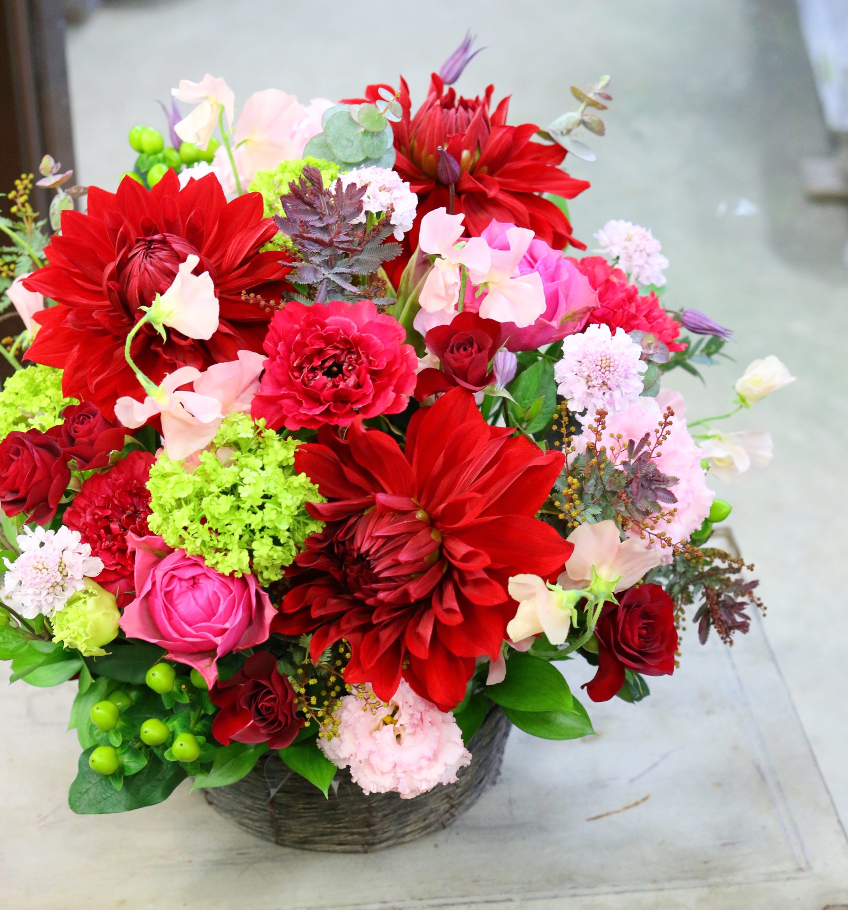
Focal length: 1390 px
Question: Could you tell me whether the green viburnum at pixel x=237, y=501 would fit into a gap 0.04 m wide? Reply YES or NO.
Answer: NO

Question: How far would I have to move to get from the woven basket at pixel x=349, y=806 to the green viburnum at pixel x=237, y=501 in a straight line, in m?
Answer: Estimated: 0.219 m.

